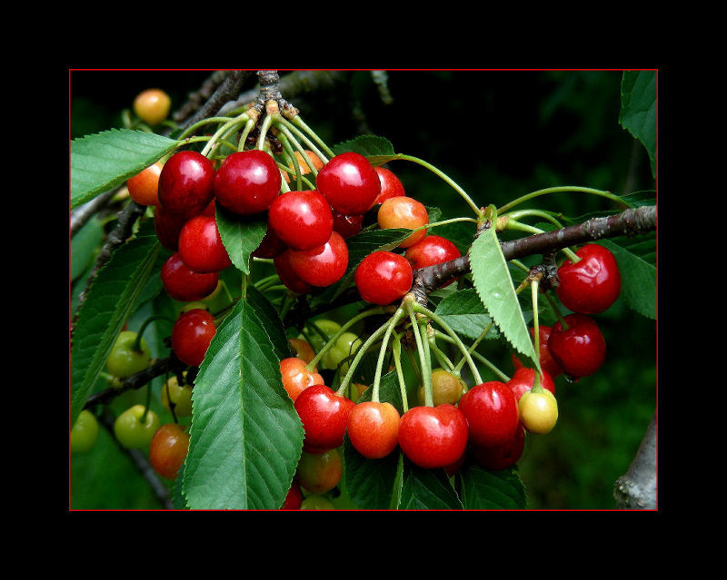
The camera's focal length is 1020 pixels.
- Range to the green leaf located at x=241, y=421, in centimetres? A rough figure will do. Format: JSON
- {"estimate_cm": 33}
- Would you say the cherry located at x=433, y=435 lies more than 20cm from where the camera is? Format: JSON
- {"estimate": true}
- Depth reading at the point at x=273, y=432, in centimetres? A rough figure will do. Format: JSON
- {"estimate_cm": 33}
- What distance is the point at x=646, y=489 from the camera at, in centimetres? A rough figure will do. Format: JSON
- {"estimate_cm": 36}
